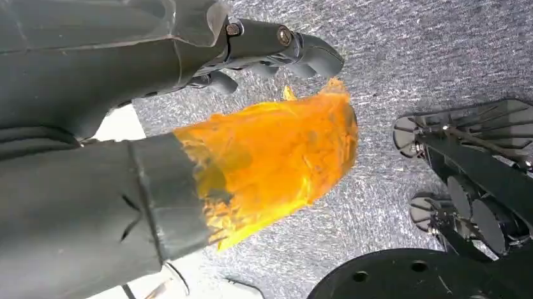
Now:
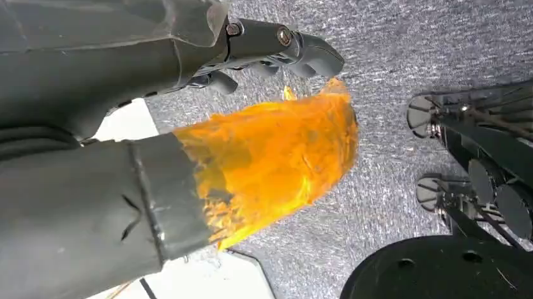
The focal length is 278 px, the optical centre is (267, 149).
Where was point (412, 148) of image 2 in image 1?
[401, 168]
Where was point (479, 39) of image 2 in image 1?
[452, 63]
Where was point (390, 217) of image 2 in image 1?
[387, 239]
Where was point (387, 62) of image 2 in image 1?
[369, 86]
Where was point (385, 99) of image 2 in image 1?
[371, 121]
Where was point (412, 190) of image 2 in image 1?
[406, 210]
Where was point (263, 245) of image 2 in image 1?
[264, 273]
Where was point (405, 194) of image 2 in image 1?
[399, 214]
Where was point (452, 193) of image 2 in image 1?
[445, 212]
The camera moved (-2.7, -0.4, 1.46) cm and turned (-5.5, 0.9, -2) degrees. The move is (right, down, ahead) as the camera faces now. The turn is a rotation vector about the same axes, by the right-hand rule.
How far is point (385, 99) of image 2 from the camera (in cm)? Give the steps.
Same point in image 1: (371, 121)
Lens distortion: small
With the camera's turn undone = (371, 121) rotated by (5.5, -0.9, 2) degrees = (369, 98)
Parallax in x = 369 - 385 = -16 px
Pixels from centre = 369 - 267 = 102 px
Depth = (focal length × move right - pixels from centre × move ahead) / parallax = (278 × (-2.7) - 102 × 1.46) / (-16) = (-750.6 - 148.92) / (-16) = -899.52 / (-16) = 56.2 cm
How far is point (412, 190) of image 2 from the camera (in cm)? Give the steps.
Same point in image 1: (406, 210)
Lens distortion: small
With the camera's turn undone = (406, 210) rotated by (5.5, -0.9, 2) degrees = (397, 187)
Parallax in x = 397 - 412 = -15 px
Pixels from centre = 397 - 267 = 130 px
Depth = (focal length × move right - pixels from centre × move ahead) / parallax = (278 × (-2.7) - 130 × 1.46) / (-15) = (-750.6 - 189.8) / (-15) = -940.4 / (-15) = 62.7 cm
